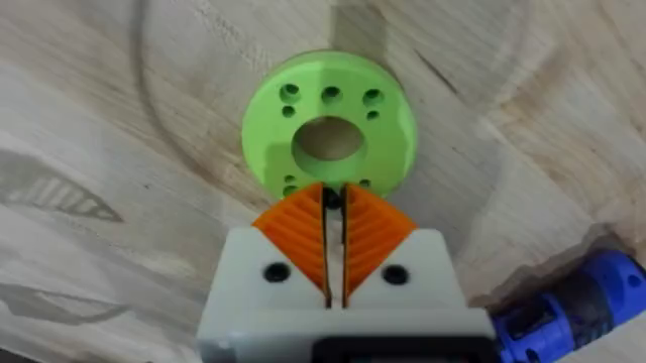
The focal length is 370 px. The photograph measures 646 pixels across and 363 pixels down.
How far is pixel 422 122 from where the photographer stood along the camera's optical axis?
196mm

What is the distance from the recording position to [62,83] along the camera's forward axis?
19.3 centimetres

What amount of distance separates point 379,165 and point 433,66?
56 mm

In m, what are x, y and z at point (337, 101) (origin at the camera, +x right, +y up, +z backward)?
(0.005, 0.035, -0.171)

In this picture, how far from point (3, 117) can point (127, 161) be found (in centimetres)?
6.8

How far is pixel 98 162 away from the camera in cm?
22.1

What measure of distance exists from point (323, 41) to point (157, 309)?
0.258 meters

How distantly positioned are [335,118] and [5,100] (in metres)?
0.180

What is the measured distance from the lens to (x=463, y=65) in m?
0.178

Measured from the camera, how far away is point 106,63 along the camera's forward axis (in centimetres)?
18.6

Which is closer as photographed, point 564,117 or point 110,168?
point 564,117

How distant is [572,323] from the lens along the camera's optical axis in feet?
0.768

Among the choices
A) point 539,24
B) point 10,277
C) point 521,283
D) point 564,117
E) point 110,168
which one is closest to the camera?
point 539,24

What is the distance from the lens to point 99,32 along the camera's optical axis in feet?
0.581

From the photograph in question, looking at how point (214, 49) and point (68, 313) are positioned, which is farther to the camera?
point (68, 313)

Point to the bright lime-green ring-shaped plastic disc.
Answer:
(330, 138)

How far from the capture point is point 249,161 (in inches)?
7.57

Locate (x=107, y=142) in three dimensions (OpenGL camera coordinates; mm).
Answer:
(-127, 19, -213)
